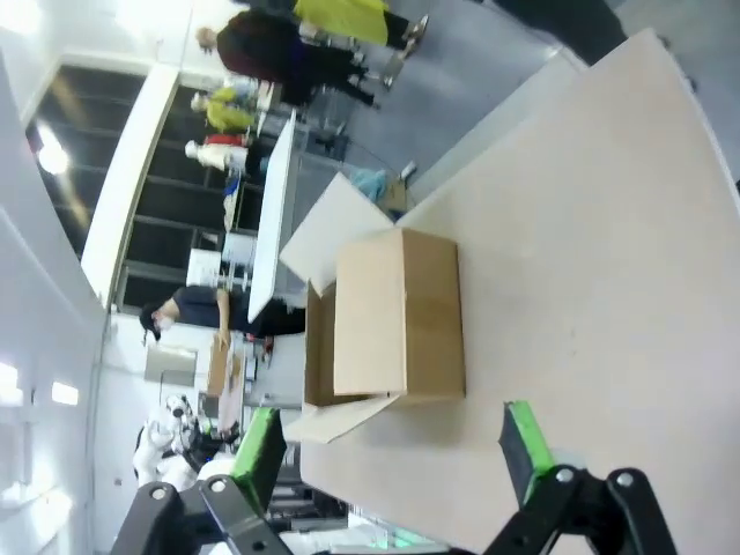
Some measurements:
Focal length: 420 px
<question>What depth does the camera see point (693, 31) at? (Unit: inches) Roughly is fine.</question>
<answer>Approx. 37 inches</answer>
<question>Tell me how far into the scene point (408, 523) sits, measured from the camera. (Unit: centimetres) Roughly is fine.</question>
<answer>Approx. 64 centimetres</answer>
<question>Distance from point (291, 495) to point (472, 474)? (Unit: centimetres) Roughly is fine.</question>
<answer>Approx. 239 centimetres</answer>
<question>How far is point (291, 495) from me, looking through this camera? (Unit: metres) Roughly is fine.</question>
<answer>Approx. 2.52 metres</answer>
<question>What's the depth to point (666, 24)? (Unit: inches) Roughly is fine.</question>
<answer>Approx. 40 inches</answer>
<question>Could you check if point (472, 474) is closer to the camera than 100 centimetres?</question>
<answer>Yes</answer>
